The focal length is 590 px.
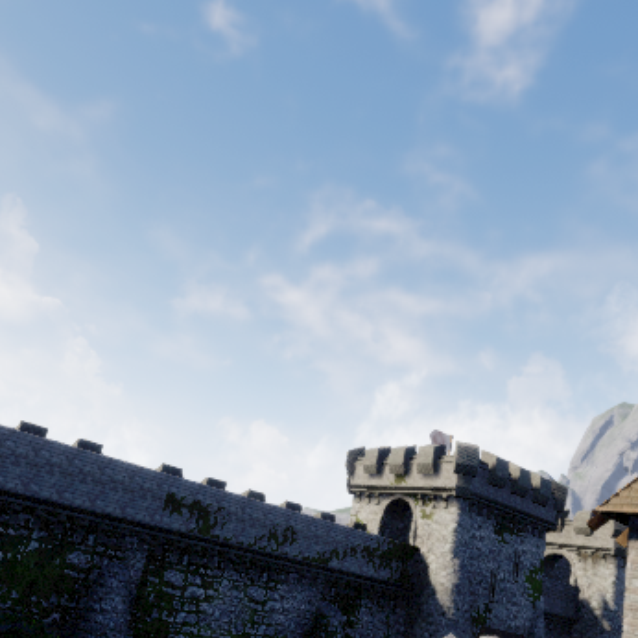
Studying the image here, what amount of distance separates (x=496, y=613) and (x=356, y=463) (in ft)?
45.3

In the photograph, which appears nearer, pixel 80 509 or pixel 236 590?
pixel 80 509

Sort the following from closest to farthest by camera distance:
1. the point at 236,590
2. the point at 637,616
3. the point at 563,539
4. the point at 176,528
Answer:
the point at 637,616 < the point at 176,528 < the point at 236,590 < the point at 563,539

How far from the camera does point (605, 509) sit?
50.2ft

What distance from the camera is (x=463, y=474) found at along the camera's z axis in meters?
37.1

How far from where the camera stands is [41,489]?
2361cm

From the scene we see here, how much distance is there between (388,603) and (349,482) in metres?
10.6

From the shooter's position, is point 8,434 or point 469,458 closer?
point 8,434

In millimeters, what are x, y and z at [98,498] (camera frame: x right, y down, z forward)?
(-10045, 8306, 25068)

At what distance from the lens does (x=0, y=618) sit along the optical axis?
1921 cm

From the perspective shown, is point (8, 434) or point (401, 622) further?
point (401, 622)

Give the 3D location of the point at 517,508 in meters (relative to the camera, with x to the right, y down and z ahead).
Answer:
(13.10, 12.98, 39.49)

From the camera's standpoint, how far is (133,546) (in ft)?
85.4

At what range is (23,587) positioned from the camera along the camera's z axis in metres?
22.6

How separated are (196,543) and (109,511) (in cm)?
485

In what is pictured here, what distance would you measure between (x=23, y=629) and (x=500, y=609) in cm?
2976

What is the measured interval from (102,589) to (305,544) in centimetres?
1169

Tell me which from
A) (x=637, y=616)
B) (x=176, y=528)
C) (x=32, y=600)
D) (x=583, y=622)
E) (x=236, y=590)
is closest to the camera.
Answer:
(x=637, y=616)

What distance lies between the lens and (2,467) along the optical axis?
22867 mm

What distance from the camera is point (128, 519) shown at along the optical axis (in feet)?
84.1

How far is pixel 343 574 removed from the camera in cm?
3309

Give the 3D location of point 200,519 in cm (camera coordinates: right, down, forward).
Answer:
(-600, 1021, 2802)

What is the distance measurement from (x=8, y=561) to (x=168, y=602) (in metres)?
7.89
